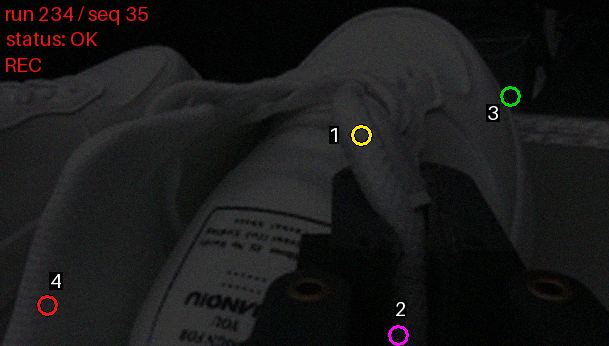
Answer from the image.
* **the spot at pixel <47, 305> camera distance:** 0.10m
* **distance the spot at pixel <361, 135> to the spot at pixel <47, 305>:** 0.06m
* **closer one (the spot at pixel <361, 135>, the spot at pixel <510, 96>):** The spot at pixel <361, 135>
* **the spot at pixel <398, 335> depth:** 0.08m
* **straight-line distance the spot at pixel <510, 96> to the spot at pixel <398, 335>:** 1.69m
